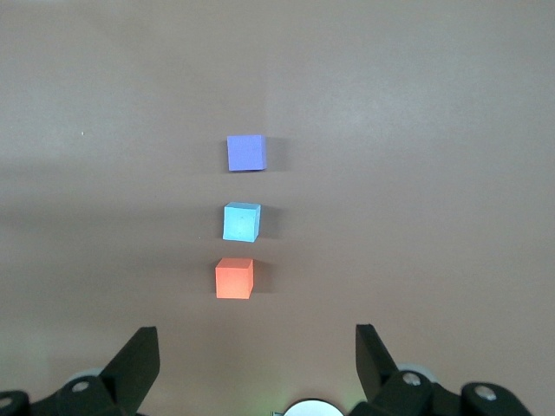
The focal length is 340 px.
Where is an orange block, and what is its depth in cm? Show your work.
Location: (234, 272)
Opposite edges: (234, 258), (234, 298)
Size in pixels = 298 - 258 = 40 px
Actual size: about 7.6 cm
Distance = focal length * actual size / size in pixels = 340 * 7.6 / 40 = 64.6 cm
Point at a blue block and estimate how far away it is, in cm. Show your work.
Location: (241, 216)
Opposite edges: (239, 240), (243, 203)
Size in pixels = sqrt((243 - 239)^2 + (240 - 203)^2) = 37 px
Actual size: about 6.9 cm
Distance = focal length * actual size / size in pixels = 340 * 6.9 / 37 = 63.4 cm
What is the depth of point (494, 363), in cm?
66.5
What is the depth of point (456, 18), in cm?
56.3
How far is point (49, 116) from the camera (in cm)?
66.2
